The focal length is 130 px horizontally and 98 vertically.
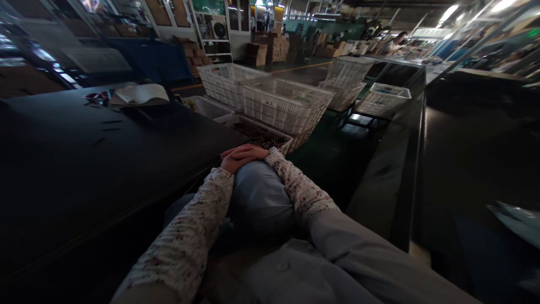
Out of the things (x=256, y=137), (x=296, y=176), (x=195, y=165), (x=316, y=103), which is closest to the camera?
(x=296, y=176)

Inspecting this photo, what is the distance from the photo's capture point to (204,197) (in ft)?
0.927

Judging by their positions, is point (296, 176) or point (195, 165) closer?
point (296, 176)

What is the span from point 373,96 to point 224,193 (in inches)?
83.40

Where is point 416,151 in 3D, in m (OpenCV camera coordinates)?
(0.653, -0.005, 0.582)

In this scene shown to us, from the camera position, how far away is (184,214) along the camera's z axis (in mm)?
257

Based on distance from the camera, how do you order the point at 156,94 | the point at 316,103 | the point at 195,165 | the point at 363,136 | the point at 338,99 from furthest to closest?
the point at 363,136 > the point at 338,99 > the point at 316,103 > the point at 156,94 > the point at 195,165

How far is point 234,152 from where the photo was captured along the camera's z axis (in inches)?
13.63

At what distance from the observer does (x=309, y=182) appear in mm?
331

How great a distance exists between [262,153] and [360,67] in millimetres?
1652

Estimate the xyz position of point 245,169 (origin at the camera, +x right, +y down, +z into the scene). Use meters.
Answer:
(-0.054, 0.056, 0.323)

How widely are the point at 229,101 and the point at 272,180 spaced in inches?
45.34

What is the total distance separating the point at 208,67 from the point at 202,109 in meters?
0.482

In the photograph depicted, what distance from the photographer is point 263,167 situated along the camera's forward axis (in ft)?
1.075

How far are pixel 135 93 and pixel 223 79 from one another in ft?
2.146

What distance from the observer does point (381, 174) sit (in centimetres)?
70.7

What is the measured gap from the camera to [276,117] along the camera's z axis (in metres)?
0.964

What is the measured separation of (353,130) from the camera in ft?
6.241

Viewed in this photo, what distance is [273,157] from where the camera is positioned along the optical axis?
0.354 meters

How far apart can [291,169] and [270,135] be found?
736 millimetres

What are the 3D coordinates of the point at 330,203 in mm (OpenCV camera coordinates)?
(141, 151, 298)

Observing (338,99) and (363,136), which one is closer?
(338,99)

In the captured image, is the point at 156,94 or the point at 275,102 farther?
the point at 275,102
